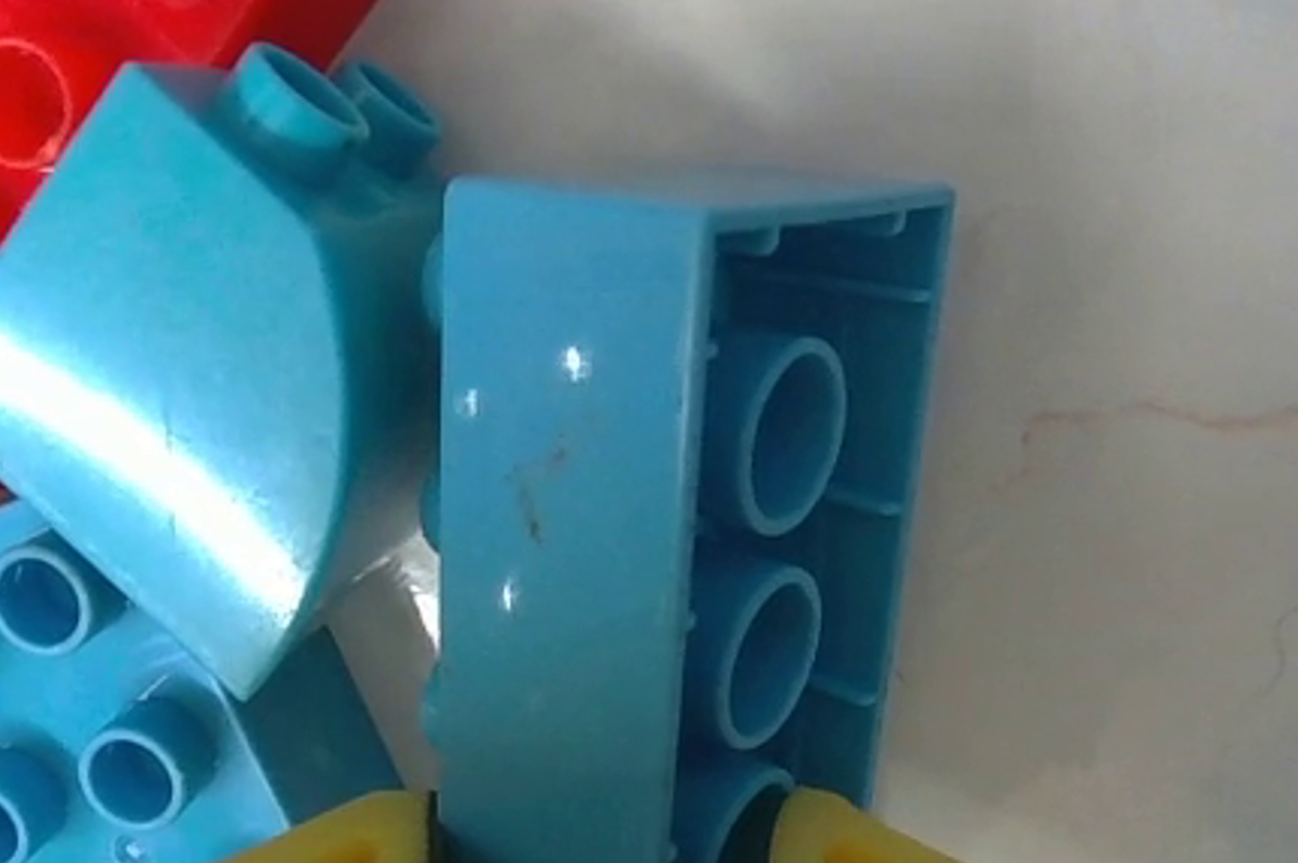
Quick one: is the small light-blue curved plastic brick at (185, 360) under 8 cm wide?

Yep

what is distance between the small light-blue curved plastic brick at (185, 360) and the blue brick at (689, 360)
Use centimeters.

3.2 cm

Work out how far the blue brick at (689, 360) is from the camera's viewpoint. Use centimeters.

6.3 cm

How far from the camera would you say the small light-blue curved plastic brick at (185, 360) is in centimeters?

7.4 cm

